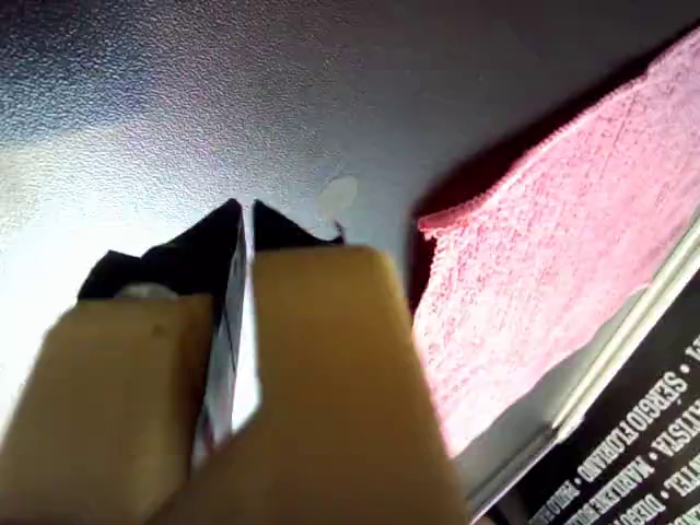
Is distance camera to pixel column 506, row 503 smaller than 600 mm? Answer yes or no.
no

